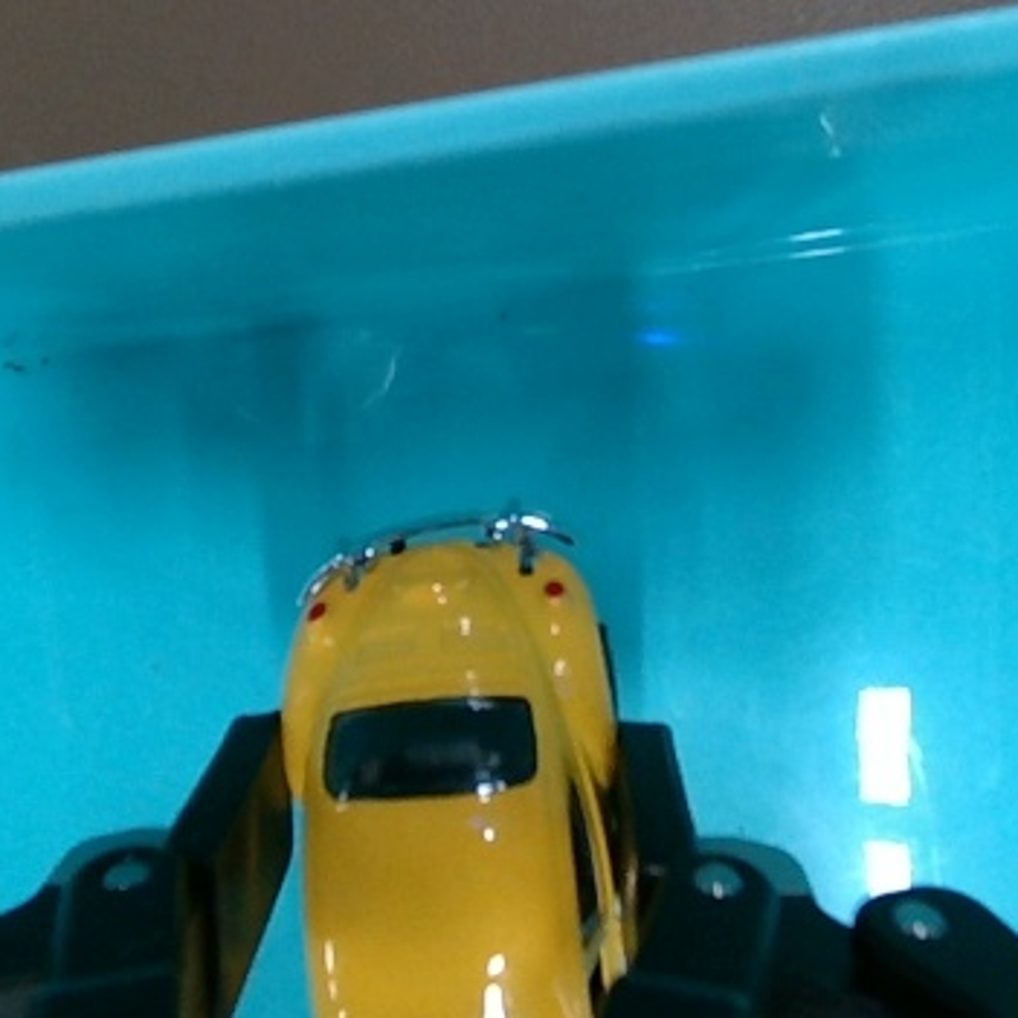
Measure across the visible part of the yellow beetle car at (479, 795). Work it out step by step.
Physical span ~ 3.9 cm
Endpoints: (305, 813), (614, 782)
Apparent span = sqrt((614 - 305)**2 + (813 - 782)**2) = 311 px
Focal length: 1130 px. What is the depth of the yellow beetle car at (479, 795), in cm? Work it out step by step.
Distance = focal length * physical span / apparent span = 1130 * 3.9 / 311 = 14.2 cm
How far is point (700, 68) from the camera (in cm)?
8.3
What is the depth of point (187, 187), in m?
0.085
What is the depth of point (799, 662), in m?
0.176
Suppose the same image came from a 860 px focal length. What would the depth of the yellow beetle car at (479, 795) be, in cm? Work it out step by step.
Distance = focal length * physical span / apparent span = 860 * 3.9 / 311 = 10.8 cm
